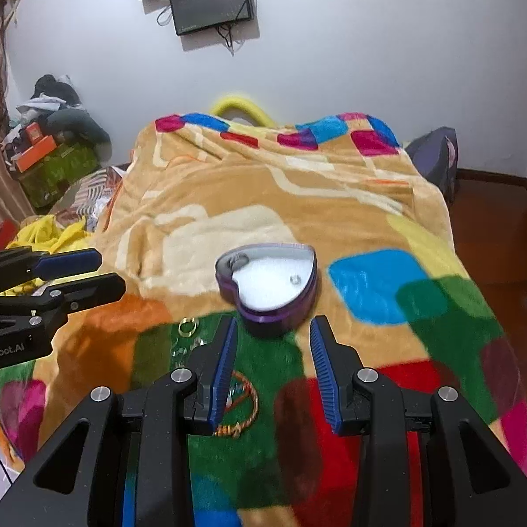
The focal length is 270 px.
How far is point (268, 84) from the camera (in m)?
1.22
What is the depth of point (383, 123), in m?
0.67
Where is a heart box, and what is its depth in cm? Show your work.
Location: (274, 283)
Edge pixels: (220, 294), (318, 286)
Size in pixels = sqrt((318 - 220)^2 + (294 - 286)^2) = 98 px
Actual size: about 9.5 cm
Distance from the camera = focal length * actual size / size in pixels = 270 * 9.5 / 98 = 26.2 cm
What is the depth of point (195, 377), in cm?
7.4
